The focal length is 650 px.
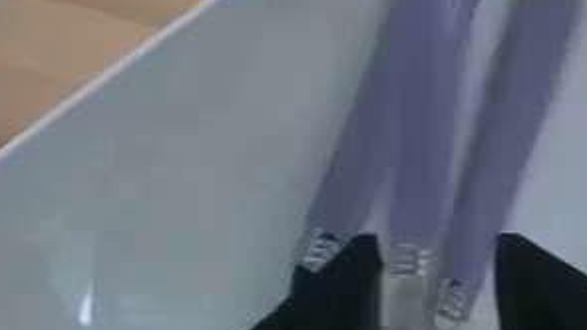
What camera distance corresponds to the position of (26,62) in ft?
0.541

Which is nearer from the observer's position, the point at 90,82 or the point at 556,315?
the point at 556,315

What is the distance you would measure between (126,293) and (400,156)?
7.8cm

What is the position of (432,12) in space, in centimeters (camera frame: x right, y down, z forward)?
(3.6, -3.9, 16.2)

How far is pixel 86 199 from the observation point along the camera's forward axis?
169mm

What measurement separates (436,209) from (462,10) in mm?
53

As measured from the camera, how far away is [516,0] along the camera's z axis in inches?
6.51

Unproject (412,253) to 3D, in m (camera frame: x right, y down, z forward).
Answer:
(0.031, 0.023, 0.163)

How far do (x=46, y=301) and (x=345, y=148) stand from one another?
84mm

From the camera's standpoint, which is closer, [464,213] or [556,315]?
[556,315]

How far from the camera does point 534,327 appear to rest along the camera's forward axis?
0.084 metres

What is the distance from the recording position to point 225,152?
0.170 metres

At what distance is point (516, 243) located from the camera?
3.86 inches

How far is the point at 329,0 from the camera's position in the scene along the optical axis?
168 millimetres

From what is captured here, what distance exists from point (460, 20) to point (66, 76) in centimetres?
10.0

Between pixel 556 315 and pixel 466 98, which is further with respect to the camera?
pixel 466 98

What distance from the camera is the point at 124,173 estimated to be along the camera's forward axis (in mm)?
169
